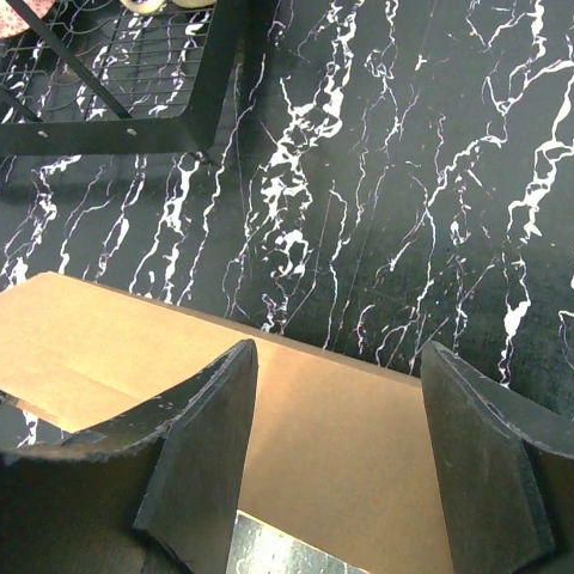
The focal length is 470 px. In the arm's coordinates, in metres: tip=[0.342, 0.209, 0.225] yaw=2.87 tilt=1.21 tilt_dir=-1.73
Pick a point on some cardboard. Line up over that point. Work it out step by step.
Cardboard: pixel (340, 475)
Spot straight below the gripper: (358, 366)
Offset right in the image ≈ -0.004 m
Offset up in the image ≈ -0.037 m
Image right, in the arm's axes = (cos(yaw), sin(yaw)) = (cos(2.87), sin(2.87)) = (-0.963, 0.268)
Image up, in the arm's axes = (-sin(yaw), cos(yaw)) = (-0.268, -0.963)
Move = offset right · image right + offset up · image up = -0.004 · (-0.963, 0.268) + (-0.037) · (-0.268, -0.963) = (0.014, 0.035) m
Target = tip + move = (0.342, 0.209) + (0.014, 0.035) = (0.356, 0.244) m
Distance to move = √(0.014² + 0.035²) = 0.038 m
Lined up before moving (within 0.02 m)? 0.038 ≥ 0.02, so no
